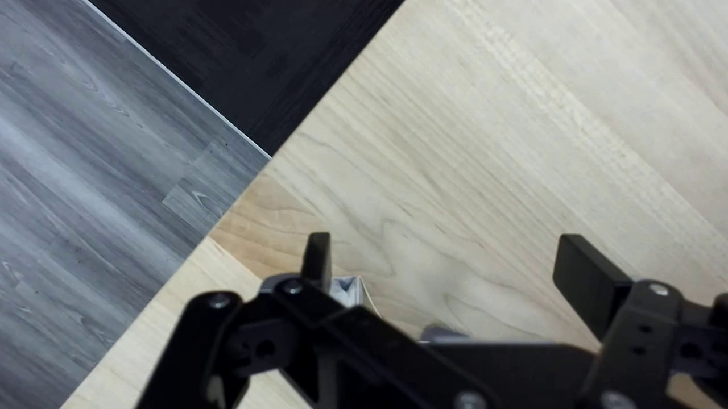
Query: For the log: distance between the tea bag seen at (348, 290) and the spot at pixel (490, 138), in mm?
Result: Approximately 100 mm
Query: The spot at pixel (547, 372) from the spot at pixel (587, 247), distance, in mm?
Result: Approximately 71 mm
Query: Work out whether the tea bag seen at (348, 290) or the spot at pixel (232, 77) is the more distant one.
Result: The spot at pixel (232, 77)
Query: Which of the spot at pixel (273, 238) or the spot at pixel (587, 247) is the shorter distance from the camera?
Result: The spot at pixel (587, 247)
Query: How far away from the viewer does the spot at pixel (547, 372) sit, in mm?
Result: Approximately 87 mm
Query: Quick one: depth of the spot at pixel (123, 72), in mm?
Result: Approximately 1036 mm
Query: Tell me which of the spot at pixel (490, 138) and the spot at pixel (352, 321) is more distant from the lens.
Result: The spot at pixel (490, 138)
